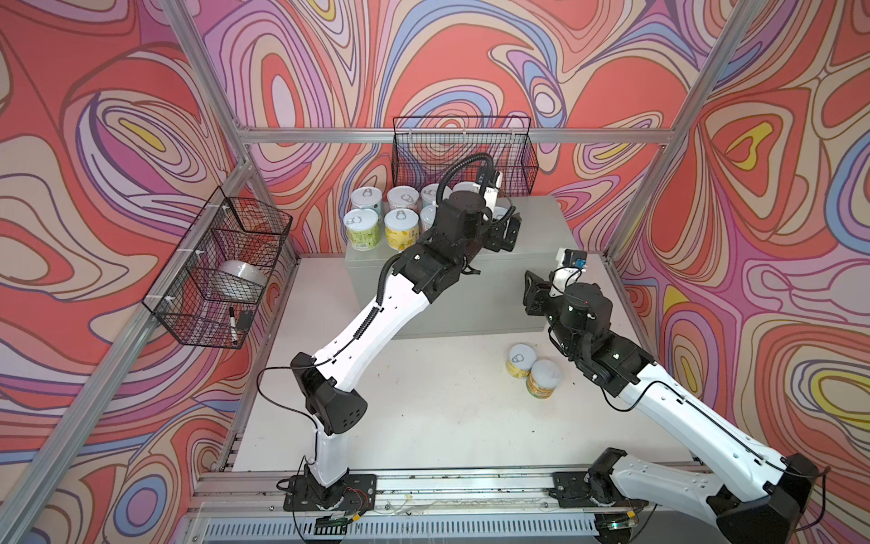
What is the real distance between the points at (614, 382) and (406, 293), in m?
0.34
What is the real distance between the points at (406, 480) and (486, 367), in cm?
35.1
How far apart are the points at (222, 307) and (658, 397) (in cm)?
86.1
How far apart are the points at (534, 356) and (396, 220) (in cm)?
52.2
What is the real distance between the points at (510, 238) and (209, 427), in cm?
82.5
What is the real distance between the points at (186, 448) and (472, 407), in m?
0.66
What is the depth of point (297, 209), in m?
1.12
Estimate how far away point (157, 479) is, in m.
0.66
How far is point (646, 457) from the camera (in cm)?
64.6
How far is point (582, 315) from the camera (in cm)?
50.7
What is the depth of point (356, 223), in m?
0.73
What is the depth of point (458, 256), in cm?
53.4
